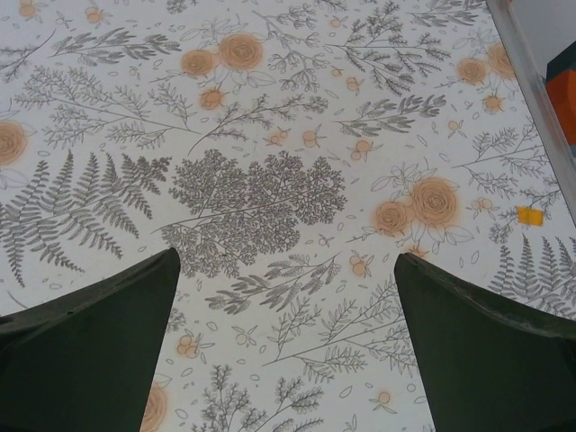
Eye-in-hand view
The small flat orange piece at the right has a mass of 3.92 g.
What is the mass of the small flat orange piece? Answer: 3.92 g
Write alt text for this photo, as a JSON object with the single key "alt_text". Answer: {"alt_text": "Two dark gripper fingers over a pale surface printed with grey leaves and orange flowers, with a metal rail at the upper right."}
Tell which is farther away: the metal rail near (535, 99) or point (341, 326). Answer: metal rail near (535, 99)
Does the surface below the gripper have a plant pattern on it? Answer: Yes, it is covered with printed leaves, ferns and flowers.
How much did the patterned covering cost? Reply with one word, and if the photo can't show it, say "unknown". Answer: Unknown
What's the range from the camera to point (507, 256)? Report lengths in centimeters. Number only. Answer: 29.8
